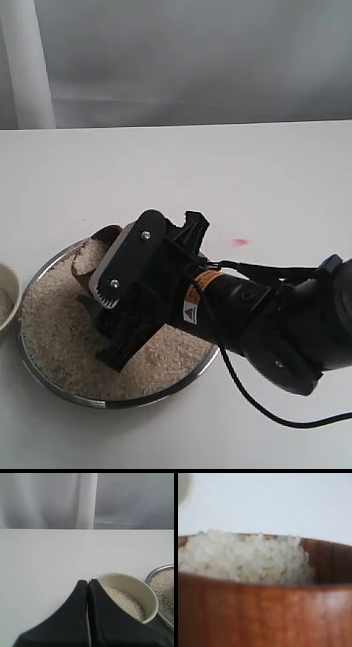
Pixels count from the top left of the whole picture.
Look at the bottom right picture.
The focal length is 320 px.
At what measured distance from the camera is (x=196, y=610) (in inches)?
2.52

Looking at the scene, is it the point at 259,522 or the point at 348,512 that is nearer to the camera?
the point at 259,522

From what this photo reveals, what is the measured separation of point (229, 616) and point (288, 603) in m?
0.012

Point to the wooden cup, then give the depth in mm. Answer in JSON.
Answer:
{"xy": [266, 636], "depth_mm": 63}

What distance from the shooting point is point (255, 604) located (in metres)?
0.062

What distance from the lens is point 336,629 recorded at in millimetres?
66

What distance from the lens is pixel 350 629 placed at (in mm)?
68

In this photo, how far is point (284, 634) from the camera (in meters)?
0.063

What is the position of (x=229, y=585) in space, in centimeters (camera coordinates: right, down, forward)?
(-0.7, 0.5, 6.2)

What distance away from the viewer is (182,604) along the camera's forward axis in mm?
65

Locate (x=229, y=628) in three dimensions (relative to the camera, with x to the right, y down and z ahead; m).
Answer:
(-0.007, 0.014, 0.063)

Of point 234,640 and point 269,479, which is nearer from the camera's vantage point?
point 234,640

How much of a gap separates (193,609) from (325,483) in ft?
1.248

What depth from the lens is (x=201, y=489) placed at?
0.313 meters

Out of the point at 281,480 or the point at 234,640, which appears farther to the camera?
the point at 281,480

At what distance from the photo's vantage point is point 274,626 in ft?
0.205

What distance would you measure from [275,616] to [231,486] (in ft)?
0.951

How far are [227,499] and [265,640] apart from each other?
269mm
